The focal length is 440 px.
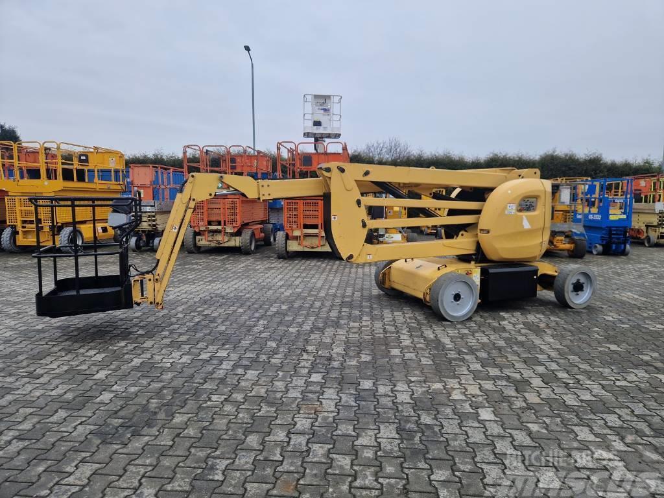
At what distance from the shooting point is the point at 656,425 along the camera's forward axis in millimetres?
3475

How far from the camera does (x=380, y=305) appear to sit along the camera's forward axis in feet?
24.1

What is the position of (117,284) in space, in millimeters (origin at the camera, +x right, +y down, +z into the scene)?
(-2832, 476, 5801)

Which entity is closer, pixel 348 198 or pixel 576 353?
pixel 576 353

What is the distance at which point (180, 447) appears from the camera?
3.13 meters

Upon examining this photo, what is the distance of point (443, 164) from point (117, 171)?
21.5 m

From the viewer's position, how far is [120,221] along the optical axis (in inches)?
207

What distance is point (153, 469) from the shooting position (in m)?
2.87

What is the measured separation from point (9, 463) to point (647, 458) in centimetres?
432

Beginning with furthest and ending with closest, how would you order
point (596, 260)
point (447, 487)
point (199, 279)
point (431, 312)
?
point (596, 260) > point (199, 279) > point (431, 312) > point (447, 487)

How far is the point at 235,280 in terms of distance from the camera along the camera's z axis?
939 centimetres

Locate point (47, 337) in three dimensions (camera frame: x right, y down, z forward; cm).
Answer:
(-354, 110, 546)

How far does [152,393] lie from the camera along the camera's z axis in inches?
156

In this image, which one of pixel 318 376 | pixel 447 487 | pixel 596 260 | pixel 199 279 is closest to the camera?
pixel 447 487

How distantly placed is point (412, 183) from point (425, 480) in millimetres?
4434

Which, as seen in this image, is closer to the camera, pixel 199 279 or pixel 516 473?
pixel 516 473

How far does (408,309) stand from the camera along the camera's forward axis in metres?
7.02

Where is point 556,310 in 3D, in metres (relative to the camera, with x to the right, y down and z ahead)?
(3.56, 0.98, 6.95)

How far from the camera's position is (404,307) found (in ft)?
23.5

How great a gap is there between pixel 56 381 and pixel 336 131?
55.0ft

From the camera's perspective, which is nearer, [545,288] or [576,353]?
[576,353]

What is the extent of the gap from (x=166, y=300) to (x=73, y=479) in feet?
15.9

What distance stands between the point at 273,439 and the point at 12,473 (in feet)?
5.49
